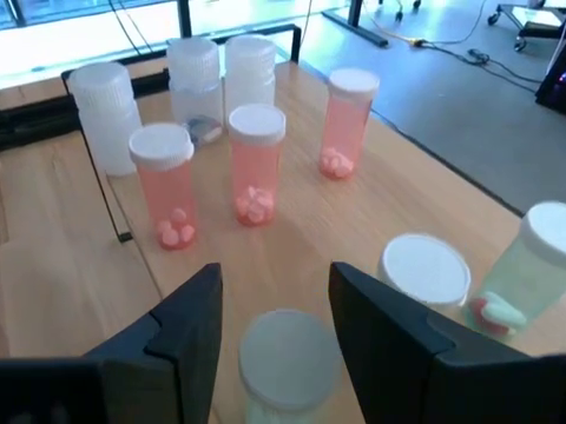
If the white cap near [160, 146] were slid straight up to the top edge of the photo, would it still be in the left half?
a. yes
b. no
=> a
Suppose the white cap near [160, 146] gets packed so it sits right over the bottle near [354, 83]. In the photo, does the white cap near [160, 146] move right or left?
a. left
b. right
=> b
